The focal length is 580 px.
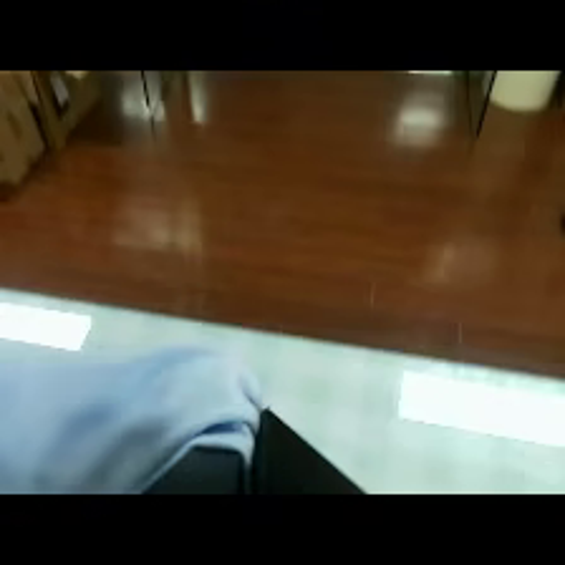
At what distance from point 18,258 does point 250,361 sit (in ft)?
4.47

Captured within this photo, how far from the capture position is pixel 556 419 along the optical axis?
0.73 meters

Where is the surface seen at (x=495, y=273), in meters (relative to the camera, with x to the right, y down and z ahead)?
(0.780, -0.126, 1.804)

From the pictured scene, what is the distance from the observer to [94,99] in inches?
97.20

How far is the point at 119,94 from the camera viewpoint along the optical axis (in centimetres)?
253.4

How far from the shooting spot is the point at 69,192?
83.03 inches

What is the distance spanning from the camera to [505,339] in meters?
1.63

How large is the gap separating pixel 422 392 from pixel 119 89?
7.418 ft

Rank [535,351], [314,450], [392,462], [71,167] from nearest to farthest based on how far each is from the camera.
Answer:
[314,450] < [392,462] < [535,351] < [71,167]

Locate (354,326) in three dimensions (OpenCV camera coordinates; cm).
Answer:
(31.6, 3.7, 167.6)

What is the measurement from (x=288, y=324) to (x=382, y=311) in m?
0.28

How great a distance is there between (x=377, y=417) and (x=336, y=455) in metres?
0.08

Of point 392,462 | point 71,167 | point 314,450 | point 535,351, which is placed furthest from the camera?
point 71,167

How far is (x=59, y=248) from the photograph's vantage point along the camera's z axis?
1.93 metres

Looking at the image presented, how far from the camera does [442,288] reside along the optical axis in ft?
5.80

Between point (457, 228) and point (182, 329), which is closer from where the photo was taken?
point (182, 329)

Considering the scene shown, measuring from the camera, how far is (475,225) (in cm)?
194.8

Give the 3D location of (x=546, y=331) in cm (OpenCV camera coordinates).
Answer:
(85.6, 5.0, 165.2)

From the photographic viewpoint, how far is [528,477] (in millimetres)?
677

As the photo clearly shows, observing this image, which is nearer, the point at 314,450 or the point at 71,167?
the point at 314,450

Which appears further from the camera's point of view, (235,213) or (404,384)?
(235,213)

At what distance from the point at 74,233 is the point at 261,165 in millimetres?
738

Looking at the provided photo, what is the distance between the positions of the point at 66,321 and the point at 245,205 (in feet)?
4.24
